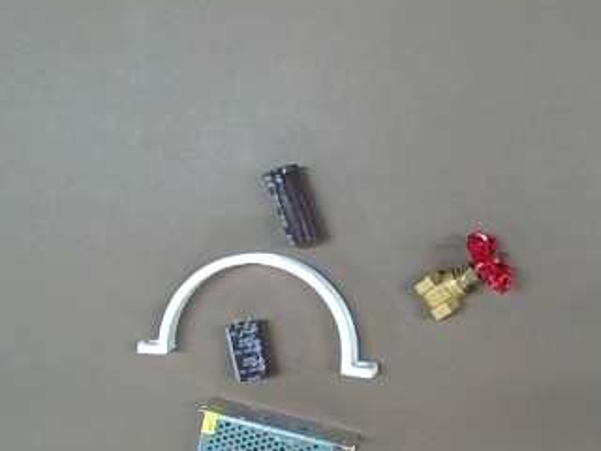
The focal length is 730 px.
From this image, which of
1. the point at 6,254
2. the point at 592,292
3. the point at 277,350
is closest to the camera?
the point at 592,292

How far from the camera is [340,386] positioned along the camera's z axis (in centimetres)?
60.7

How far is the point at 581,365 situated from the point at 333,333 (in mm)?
207

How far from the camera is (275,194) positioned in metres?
0.592

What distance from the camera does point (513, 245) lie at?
57.6 cm

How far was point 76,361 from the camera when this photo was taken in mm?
651

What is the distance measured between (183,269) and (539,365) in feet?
1.014

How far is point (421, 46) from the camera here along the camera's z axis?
0.586 meters

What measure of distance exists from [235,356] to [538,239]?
0.863ft

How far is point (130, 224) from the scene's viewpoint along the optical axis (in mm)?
636

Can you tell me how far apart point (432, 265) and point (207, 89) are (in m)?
0.232

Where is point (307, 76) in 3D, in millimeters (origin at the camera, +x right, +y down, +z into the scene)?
(7, -117, 604)

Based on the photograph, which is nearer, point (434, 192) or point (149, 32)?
point (434, 192)

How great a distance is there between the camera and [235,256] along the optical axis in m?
0.622

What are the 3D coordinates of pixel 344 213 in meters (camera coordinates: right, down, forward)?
(0.037, -0.009, 0.602)

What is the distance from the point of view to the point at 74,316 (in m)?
0.649

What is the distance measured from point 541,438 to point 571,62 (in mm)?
304

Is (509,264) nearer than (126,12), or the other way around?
(509,264)

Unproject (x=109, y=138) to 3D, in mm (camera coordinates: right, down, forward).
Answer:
(-156, -70, 636)

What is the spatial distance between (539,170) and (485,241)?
7.6 centimetres

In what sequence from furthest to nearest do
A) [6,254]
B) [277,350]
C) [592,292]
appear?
[6,254] > [277,350] > [592,292]

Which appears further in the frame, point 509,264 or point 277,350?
point 277,350

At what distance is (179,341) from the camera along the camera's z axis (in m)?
0.633
